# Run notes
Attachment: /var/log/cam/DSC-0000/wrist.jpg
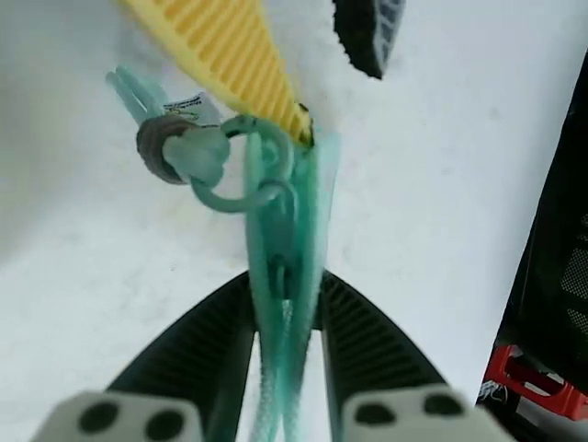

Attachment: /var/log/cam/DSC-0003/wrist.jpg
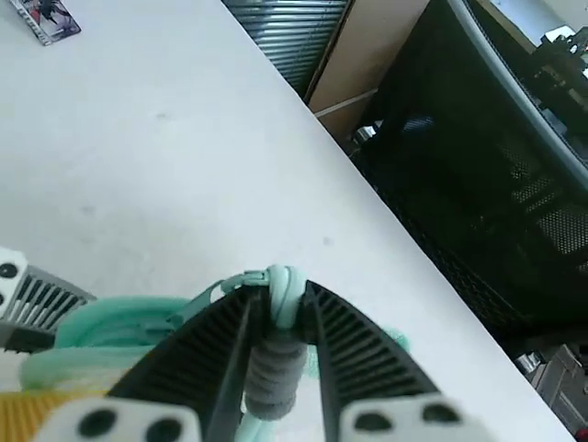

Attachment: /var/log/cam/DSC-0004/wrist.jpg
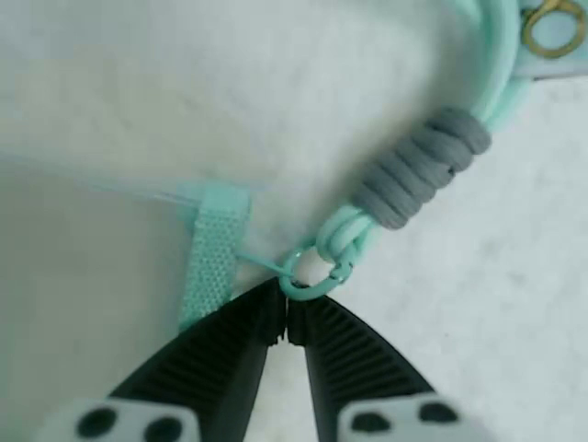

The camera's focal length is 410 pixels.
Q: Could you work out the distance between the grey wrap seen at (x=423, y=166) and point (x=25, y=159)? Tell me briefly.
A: The straight-line distance between the grey wrap seen at (x=423, y=166) and point (x=25, y=159) is 12.9 cm.
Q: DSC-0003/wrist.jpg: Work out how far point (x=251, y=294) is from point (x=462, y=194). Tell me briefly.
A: The distance separating point (x=251, y=294) and point (x=462, y=194) is roughly 53.9 cm.
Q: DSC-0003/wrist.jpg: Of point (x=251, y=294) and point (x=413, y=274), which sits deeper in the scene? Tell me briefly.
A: For point (x=251, y=294) versus point (x=413, y=274), the deeper object is point (x=413, y=274).
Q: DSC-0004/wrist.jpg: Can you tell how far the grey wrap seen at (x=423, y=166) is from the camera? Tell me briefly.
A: Measured from the camera, the grey wrap seen at (x=423, y=166) is 12.6 cm away.
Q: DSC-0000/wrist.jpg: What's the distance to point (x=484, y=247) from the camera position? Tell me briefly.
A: From the lens, point (x=484, y=247) is about 43.5 cm away.
